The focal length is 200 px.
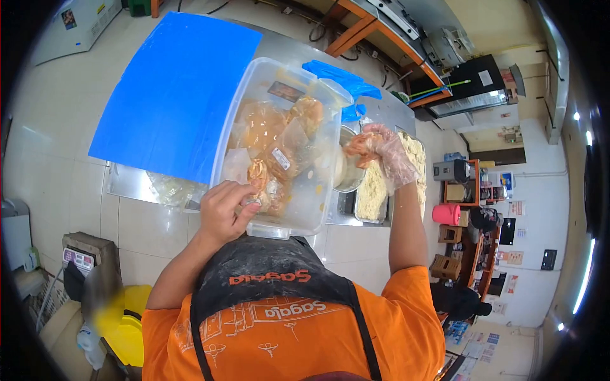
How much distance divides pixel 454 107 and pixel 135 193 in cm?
322.9

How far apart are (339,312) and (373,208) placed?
0.67 m

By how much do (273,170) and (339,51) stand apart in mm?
1641

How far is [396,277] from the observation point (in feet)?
1.17

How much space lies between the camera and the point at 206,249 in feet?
1.03

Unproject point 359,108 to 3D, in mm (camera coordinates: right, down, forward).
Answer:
(275, -377, 834)

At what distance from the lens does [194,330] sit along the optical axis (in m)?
0.17

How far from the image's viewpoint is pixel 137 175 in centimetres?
44.5

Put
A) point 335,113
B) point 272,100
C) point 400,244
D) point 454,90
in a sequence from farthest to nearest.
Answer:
1. point 454,90
2. point 272,100
3. point 335,113
4. point 400,244

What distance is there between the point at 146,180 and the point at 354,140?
23.02 inches

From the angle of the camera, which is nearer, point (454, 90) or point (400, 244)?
point (400, 244)

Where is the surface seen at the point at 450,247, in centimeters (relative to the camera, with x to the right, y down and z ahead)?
(278.0, 107.9, 273.1)

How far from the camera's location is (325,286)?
0.845ft

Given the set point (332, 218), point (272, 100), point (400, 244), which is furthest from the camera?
point (332, 218)

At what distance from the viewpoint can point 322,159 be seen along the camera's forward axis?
52.5cm

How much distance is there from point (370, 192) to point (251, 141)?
0.54 metres

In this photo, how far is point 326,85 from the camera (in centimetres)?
47.2

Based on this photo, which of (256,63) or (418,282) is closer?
(418,282)

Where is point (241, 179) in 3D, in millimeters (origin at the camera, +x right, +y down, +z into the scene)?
(-133, -23, 427)

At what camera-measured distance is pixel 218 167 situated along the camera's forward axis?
14.33 inches

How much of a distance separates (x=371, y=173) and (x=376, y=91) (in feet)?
1.20

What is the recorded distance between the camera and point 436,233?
2.57 m

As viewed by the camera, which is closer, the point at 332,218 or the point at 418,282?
the point at 418,282
